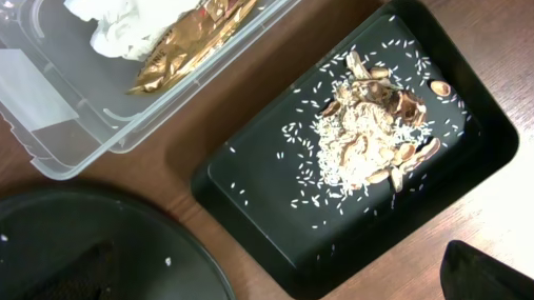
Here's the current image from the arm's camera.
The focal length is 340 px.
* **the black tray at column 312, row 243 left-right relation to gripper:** right
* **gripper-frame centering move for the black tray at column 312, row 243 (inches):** right 1.5 / down 7.9
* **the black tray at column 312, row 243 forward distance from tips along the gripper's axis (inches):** 8.8
